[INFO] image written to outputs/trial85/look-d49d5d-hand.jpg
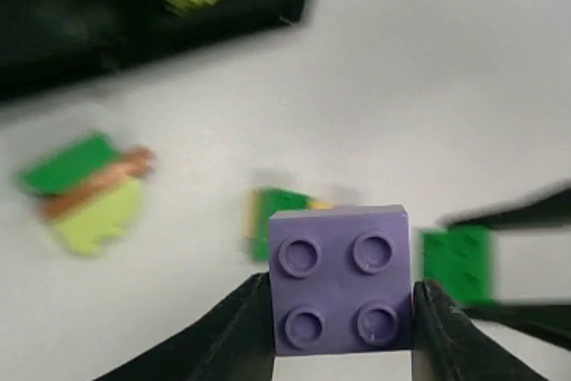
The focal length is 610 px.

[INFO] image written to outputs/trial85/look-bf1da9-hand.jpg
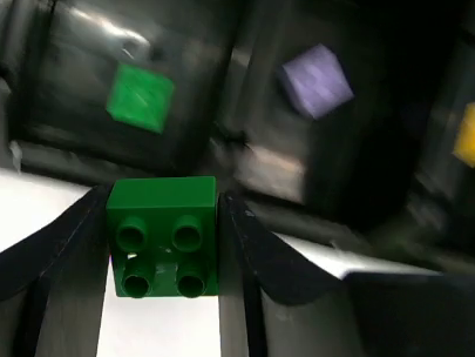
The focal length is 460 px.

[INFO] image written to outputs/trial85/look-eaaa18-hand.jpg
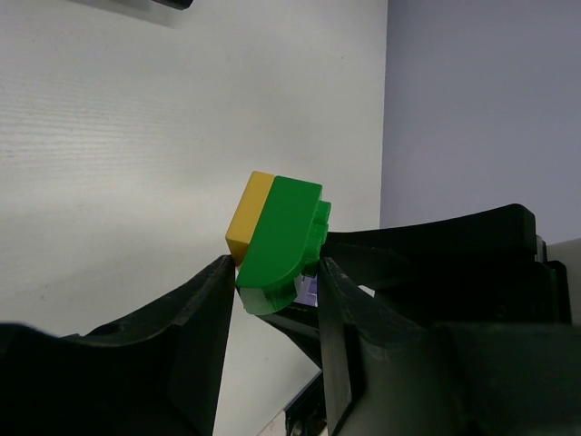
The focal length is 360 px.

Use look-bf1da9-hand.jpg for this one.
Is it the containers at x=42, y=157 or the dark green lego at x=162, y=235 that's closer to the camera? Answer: dark green lego
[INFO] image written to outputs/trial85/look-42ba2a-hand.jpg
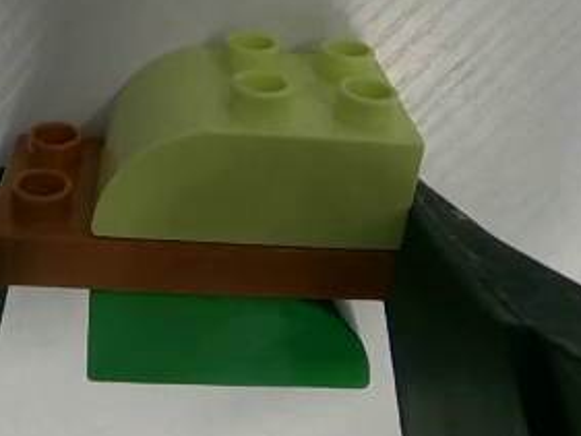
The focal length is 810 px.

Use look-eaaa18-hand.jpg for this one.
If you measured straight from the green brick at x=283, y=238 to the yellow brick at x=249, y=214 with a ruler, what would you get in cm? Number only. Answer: 1.6
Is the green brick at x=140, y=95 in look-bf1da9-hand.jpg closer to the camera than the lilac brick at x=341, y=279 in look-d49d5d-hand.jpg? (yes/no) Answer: No
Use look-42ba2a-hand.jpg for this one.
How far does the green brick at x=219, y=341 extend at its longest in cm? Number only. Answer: 4.4
